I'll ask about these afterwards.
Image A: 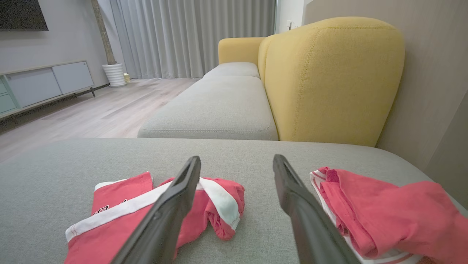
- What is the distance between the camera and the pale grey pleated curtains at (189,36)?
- 3386 millimetres or so.
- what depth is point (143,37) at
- Its depth is about 3468 millimetres.
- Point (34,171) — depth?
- It's roughly 399 millimetres from the lens.
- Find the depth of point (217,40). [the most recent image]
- 3404 millimetres, roughly.
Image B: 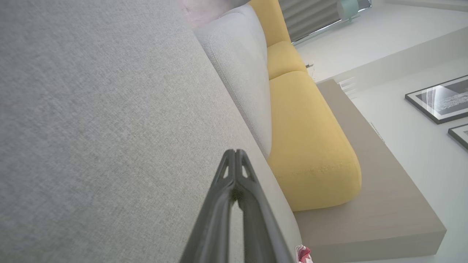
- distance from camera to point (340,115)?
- 1336 millimetres, roughly.
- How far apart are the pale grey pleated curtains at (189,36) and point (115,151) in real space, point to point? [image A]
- The distance is about 3634 millimetres.
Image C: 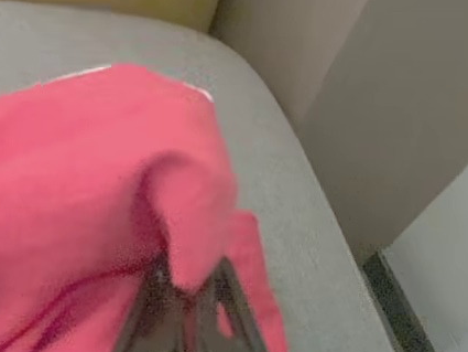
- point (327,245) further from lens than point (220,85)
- no
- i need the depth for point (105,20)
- 410 millimetres from the camera.
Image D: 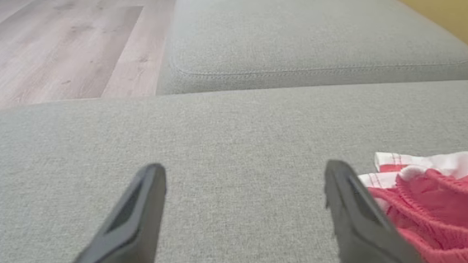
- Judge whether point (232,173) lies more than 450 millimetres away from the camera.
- no
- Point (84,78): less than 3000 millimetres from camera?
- yes
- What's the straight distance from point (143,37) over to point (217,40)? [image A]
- My estimate is 1477 millimetres.
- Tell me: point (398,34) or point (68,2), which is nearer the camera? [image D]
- Point (398,34) is closer to the camera.
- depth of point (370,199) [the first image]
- Maybe 252 millimetres.
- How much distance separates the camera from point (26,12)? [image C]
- Around 382 millimetres.
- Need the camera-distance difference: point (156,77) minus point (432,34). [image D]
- Something like 743 millimetres.
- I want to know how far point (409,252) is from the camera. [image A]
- It's roughly 190 millimetres from the lens.
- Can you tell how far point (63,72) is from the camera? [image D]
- Estimated at 1533 millimetres.
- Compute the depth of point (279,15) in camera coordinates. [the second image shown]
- 2394 millimetres.
